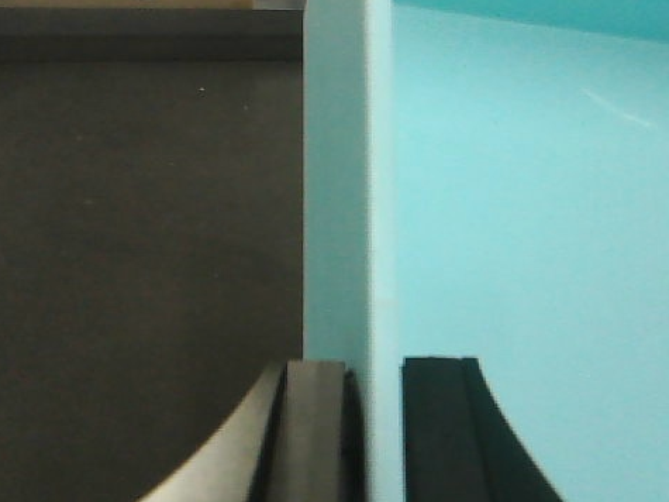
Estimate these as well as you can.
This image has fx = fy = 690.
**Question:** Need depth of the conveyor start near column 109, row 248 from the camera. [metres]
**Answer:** ~0.668 m

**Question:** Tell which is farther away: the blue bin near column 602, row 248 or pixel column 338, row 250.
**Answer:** the blue bin near column 602, row 248

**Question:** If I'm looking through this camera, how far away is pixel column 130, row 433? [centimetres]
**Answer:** ~53.8 cm

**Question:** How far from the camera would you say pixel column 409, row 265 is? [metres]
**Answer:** ~0.225 m

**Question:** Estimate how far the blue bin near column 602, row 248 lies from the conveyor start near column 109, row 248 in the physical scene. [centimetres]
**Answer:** ~53.5 cm

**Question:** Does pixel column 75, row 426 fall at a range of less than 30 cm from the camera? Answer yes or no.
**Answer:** no

